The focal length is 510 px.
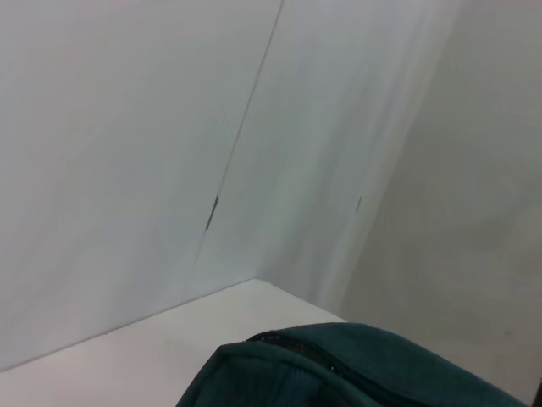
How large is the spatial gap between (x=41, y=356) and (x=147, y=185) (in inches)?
6.80

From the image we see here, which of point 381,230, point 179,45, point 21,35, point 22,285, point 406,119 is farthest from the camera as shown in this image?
point 381,230

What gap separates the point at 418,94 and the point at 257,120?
37.47 inches

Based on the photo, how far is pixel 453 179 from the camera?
1.54 metres

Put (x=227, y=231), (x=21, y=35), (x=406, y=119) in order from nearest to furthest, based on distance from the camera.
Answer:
(x=21, y=35)
(x=227, y=231)
(x=406, y=119)

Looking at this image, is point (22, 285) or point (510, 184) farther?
point (510, 184)

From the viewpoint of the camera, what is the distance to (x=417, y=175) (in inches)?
62.47

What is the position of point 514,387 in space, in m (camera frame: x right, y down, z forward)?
(0.713, 0.521, 1.490)

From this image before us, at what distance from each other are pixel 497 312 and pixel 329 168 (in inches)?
33.97

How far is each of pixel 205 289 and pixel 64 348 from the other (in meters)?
0.24

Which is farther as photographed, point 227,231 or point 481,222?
point 481,222

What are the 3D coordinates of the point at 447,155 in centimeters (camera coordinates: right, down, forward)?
(54.2, -15.0, 154.4)

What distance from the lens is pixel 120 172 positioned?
0.44 meters

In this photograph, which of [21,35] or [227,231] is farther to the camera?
[227,231]

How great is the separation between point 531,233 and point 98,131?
1.37m

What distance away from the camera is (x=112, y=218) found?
452 mm

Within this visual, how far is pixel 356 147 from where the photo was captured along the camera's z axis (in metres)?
1.07

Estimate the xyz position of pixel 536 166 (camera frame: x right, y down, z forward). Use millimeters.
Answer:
(749, -109, 1440)

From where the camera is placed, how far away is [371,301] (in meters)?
1.67

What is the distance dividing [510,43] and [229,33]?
4.044 ft

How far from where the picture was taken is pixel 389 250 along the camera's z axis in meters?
1.63

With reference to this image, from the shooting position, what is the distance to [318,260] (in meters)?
1.17

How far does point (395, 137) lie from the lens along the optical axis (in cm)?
138.9
